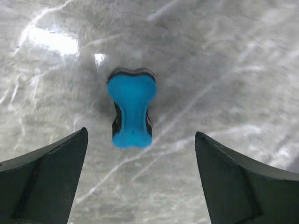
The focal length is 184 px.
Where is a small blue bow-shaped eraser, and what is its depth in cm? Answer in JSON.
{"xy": [132, 112], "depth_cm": 15.0}
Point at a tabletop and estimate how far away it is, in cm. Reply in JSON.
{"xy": [233, 61], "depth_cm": 15.3}
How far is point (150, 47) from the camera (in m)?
0.141
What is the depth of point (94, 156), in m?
0.202
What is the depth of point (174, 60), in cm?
14.8
